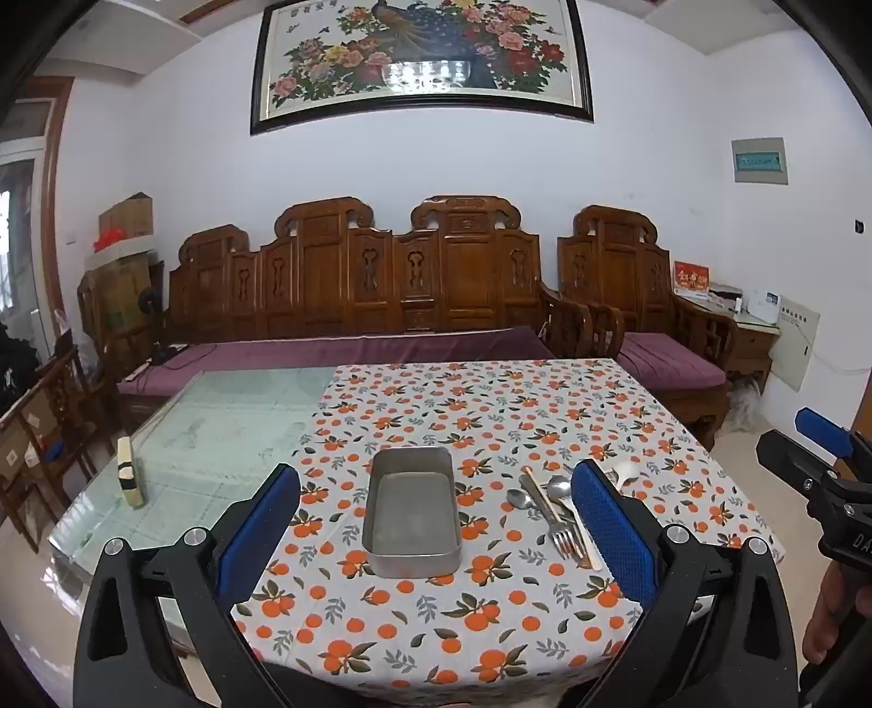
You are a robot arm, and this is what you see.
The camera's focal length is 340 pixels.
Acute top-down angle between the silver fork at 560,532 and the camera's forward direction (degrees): 10
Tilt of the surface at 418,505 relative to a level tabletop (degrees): 1
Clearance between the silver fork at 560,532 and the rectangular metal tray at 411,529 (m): 0.11
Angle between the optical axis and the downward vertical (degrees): 68
